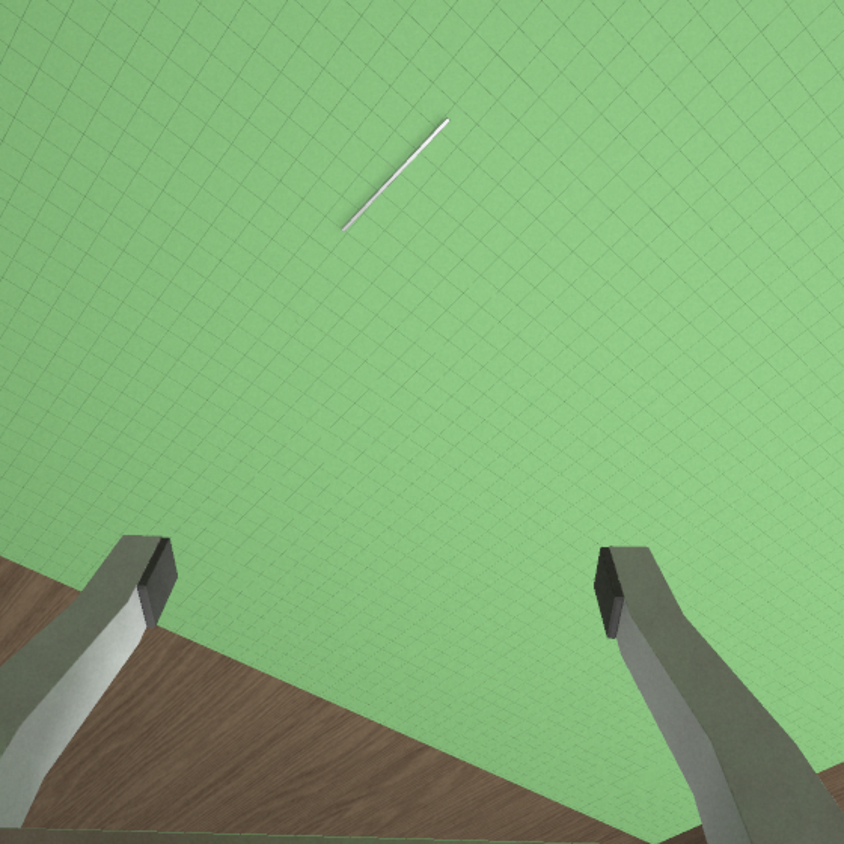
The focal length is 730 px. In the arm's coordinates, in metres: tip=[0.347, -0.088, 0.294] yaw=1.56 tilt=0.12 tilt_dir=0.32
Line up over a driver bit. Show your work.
Driver bit: at (395, 174)
Spot straight below the gripper: (396, 166)
Offset right in the picture ≈ -0.001 m
Offset up in the picture ≈ -0.003 m
Picture right, in the arm's axes = (cos(yaw), sin(yaw)) = (cos(1.56), sin(1.56)) = (0.011, 1.000)
Picture up, in the arm's axes = (-sin(yaw), cos(yaw)) = (-1.000, 0.011)
Move = offset right · picture right + offset up · picture up = -0.001 · (0.011, 1.000) + (-0.003) · (-1.000, 0.011) = (0.003, -0.001) m
Goal = tip + move = (0.347, -0.088) + (0.003, -0.001) = (0.350, -0.089) m
Distance to move = √(0.003² + (-0.001)²) = 0.003 m
Lined up already (within 0.02 m)? 0.003 < 0.02, so yes
